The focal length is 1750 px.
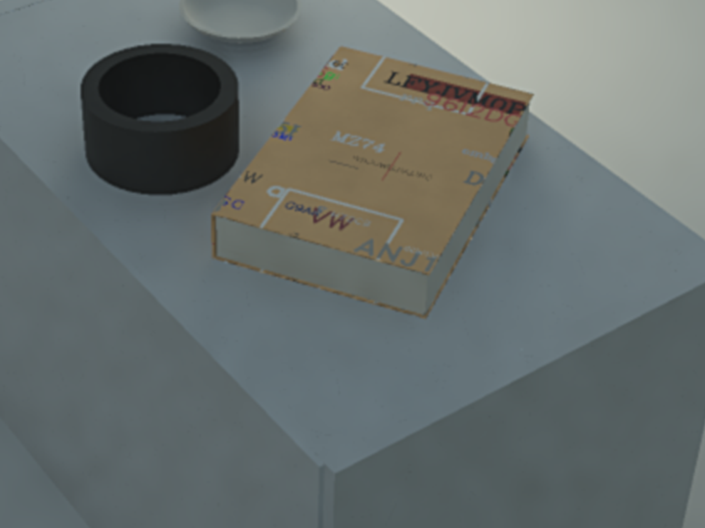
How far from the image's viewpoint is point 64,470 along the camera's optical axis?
127.6cm

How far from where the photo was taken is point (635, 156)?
5.411ft

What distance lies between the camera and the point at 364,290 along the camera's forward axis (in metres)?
1.01

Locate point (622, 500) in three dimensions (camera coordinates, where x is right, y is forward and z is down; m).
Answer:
(0.174, 1.126, 0.152)

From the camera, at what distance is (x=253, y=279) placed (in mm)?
1030

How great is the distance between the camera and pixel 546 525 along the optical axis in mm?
1082

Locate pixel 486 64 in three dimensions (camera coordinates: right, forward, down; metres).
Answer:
(0.135, 1.763, -0.201)

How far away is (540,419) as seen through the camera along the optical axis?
100.9cm

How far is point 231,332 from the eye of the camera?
994mm

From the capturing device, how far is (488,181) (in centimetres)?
107.5

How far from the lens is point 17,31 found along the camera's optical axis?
1.23 metres
